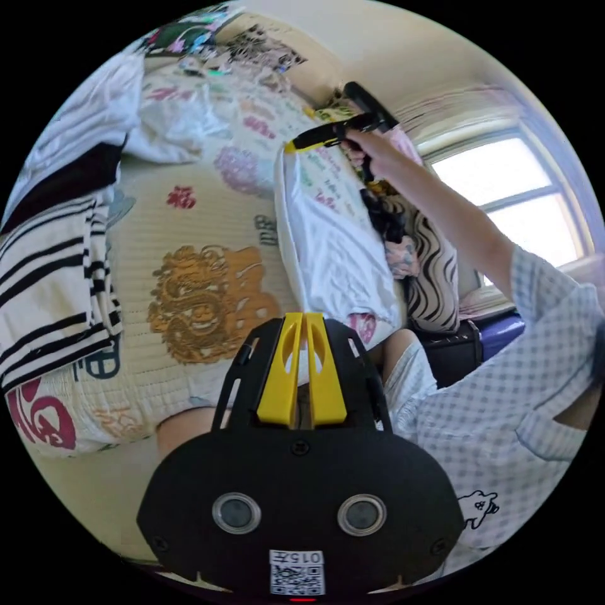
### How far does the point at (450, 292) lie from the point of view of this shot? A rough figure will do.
829mm

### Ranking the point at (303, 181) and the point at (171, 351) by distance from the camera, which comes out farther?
The point at (303, 181)

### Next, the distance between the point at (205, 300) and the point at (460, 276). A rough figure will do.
1686mm

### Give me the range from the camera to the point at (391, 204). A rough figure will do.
1165mm

